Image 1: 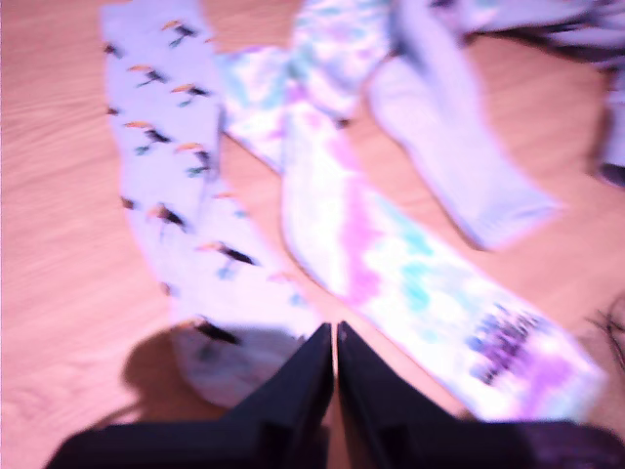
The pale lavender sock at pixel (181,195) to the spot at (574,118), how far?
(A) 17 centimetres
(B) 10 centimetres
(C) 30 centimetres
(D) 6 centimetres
(C) 30 centimetres
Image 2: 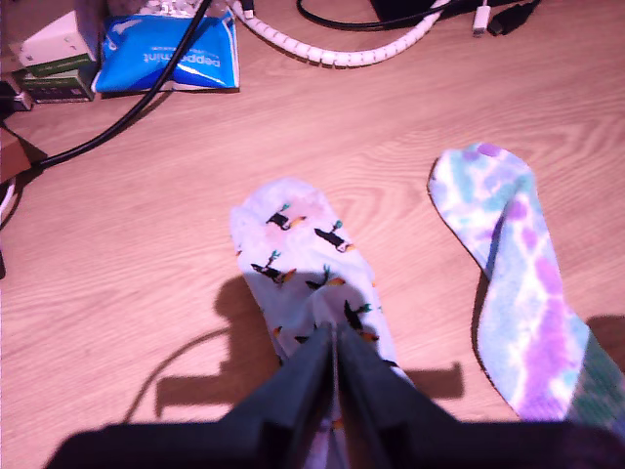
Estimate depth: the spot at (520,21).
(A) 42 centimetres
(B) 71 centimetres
(A) 42 centimetres
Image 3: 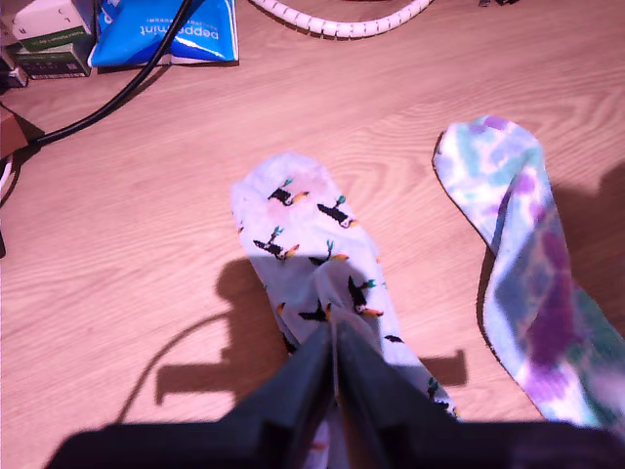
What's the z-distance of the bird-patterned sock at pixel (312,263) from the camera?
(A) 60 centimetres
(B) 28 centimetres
(B) 28 centimetres
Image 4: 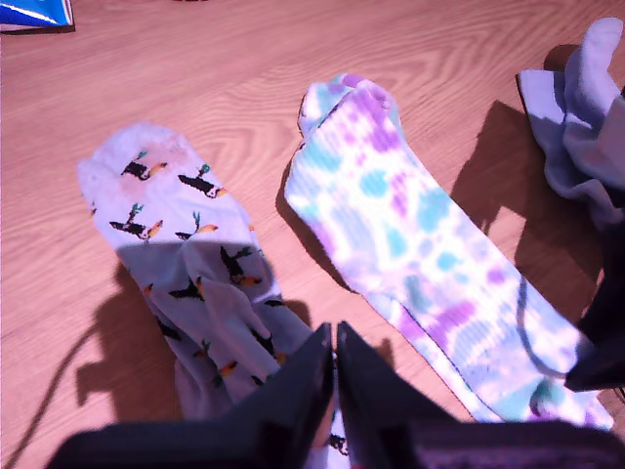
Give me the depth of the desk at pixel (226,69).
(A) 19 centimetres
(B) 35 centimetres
(B) 35 centimetres
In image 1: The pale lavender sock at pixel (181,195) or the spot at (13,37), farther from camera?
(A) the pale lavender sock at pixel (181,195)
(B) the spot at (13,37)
(B) the spot at (13,37)
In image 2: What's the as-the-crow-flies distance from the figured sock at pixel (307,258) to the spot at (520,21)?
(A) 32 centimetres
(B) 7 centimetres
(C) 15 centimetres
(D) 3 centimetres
(A) 32 centimetres
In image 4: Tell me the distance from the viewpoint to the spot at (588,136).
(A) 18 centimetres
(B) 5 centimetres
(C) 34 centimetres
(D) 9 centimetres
(C) 34 centimetres
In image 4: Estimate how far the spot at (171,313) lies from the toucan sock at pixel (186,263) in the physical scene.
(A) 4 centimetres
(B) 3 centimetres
(B) 3 centimetres
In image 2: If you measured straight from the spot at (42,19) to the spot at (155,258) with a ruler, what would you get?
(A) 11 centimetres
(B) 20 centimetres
(B) 20 centimetres
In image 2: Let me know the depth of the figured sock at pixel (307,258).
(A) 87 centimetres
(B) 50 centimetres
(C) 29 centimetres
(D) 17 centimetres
(C) 29 centimetres
